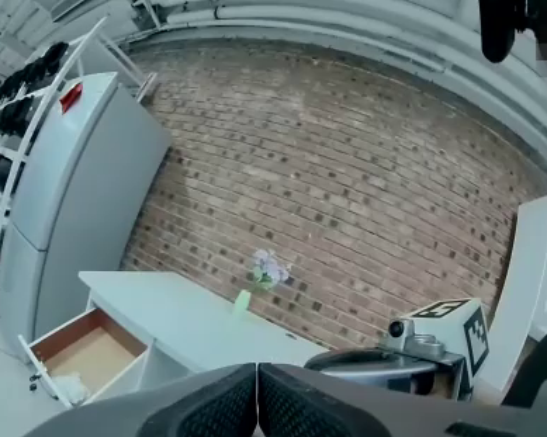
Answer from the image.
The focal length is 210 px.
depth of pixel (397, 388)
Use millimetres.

116 mm

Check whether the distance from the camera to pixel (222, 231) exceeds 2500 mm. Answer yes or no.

No

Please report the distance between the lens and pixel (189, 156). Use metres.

1.354 m

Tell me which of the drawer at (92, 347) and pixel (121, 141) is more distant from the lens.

Pixel (121, 141)

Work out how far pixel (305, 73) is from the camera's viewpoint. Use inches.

55.5 in

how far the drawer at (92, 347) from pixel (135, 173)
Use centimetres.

95.3 cm

